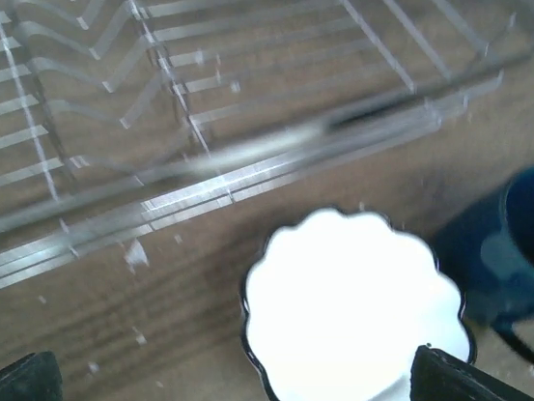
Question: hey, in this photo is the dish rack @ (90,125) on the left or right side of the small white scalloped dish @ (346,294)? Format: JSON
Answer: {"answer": "left"}

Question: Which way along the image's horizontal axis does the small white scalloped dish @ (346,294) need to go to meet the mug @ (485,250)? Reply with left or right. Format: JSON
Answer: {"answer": "right"}

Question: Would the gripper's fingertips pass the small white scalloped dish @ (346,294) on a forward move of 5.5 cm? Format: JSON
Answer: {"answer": false}

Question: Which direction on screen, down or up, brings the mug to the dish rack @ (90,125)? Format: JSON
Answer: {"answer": "up"}

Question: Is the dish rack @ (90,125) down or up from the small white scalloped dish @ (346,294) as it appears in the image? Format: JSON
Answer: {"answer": "up"}

